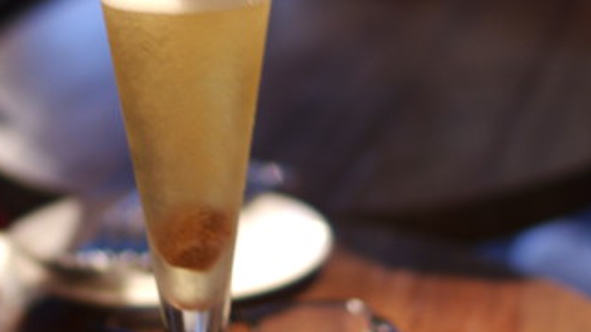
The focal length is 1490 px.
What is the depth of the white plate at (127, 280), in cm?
80.3
